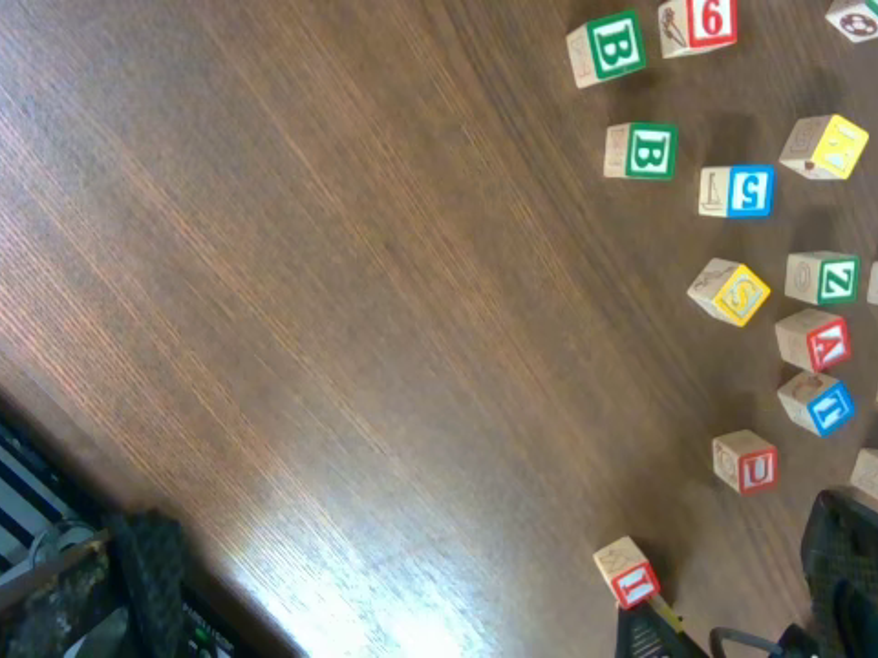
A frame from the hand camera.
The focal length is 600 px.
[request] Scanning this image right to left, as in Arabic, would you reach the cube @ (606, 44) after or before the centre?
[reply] Before
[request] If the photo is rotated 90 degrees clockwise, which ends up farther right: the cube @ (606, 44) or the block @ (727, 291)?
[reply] The cube
